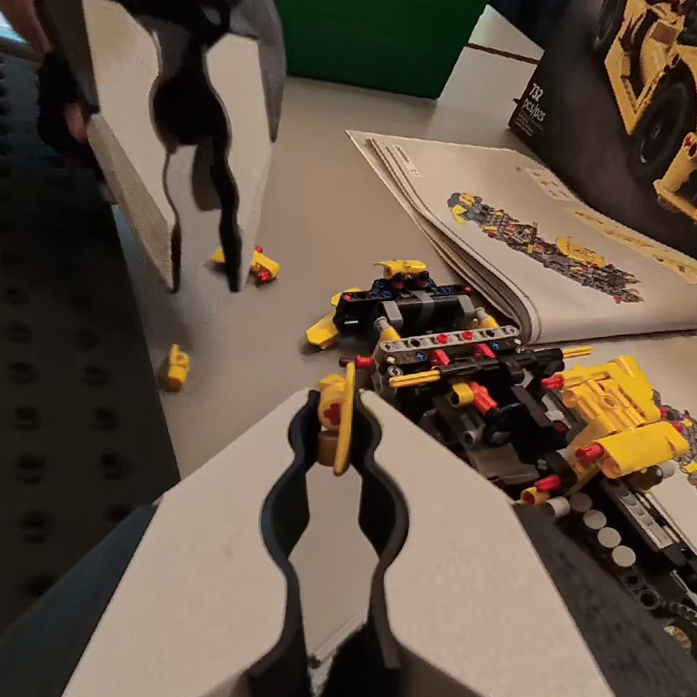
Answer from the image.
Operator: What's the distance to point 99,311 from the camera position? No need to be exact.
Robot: The camera is 0.24 metres from point 99,311.
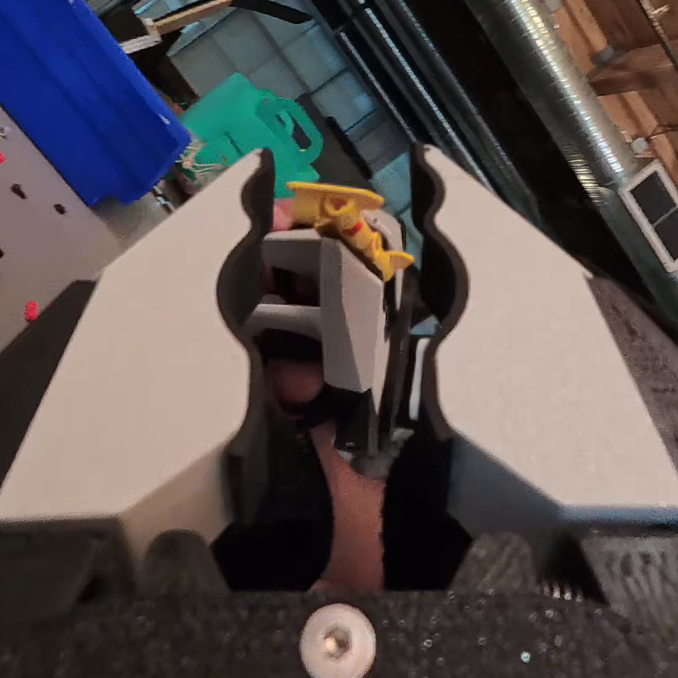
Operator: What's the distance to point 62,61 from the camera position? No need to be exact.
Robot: The camera is 0.50 metres from point 62,61.
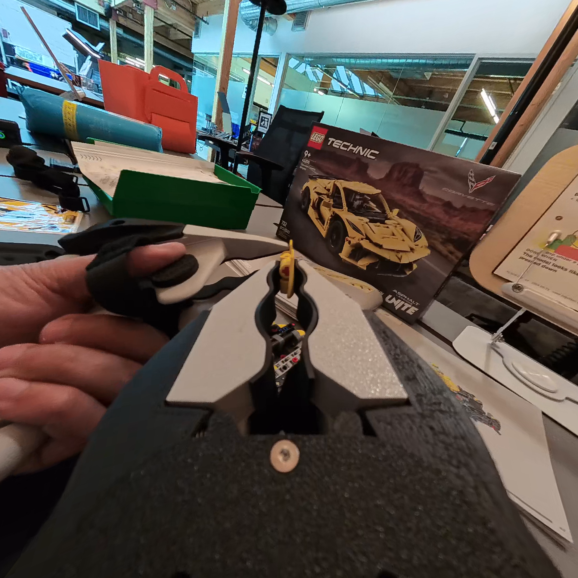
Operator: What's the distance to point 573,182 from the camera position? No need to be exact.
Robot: The camera is 0.33 metres from point 573,182.
